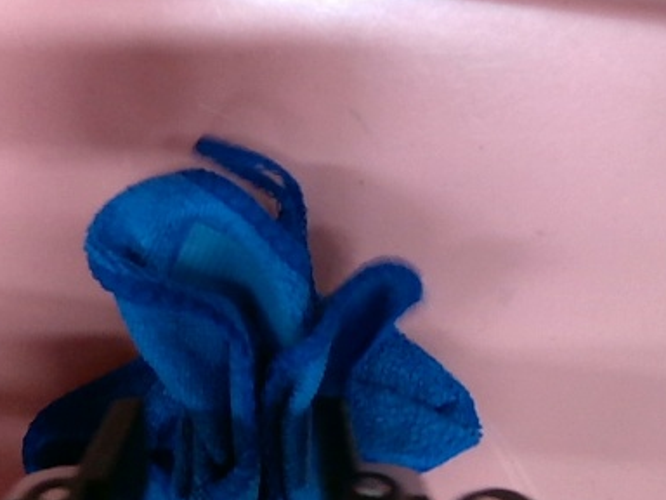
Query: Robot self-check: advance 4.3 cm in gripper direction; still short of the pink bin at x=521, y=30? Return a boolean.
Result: false
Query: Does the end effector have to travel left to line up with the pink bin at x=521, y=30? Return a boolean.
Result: false
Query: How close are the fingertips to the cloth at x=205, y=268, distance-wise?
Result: ~4.2 cm
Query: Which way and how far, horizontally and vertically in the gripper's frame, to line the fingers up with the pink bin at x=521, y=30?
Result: 7.6 cm to the right / 9.9 cm up
